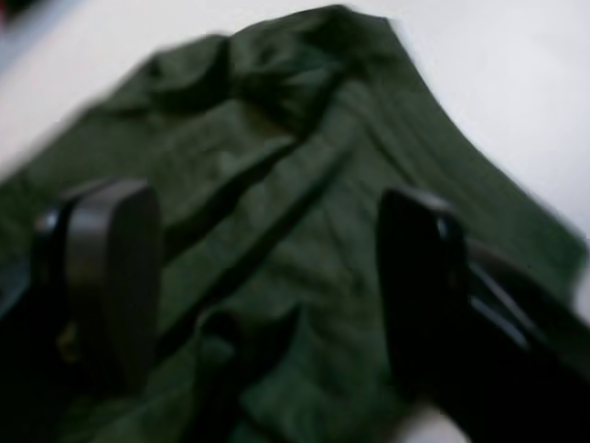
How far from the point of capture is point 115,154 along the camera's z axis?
1.147ft

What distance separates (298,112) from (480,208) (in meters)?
0.117

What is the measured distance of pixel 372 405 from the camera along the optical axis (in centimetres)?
19.7

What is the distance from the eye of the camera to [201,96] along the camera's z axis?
33.4 centimetres

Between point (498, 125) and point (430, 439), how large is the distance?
5.46 inches

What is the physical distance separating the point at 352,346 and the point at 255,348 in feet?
0.149

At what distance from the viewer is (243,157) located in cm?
29.1

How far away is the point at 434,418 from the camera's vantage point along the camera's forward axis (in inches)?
7.38

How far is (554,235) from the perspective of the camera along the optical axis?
20.0 cm

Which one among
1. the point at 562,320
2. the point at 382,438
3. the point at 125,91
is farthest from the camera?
the point at 125,91

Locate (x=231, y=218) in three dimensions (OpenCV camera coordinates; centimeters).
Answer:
(-3.6, -0.1, 27.9)

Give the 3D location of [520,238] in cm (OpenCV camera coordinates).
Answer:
(8.9, 0.7, 20.4)

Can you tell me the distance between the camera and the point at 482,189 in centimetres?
22.1

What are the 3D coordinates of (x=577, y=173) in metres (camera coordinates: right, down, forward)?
(0.113, -0.019, 0.209)

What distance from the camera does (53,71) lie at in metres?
0.451

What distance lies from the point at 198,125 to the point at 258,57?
0.057 metres

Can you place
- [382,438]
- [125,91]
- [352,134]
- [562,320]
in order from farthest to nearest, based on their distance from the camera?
1. [125,91]
2. [352,134]
3. [382,438]
4. [562,320]

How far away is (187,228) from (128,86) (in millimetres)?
150

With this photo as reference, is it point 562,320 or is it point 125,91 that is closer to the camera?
point 562,320

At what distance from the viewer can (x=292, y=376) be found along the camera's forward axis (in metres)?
0.217

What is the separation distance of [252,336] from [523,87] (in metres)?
0.168

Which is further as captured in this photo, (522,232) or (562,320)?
(522,232)

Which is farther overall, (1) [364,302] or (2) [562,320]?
(1) [364,302]
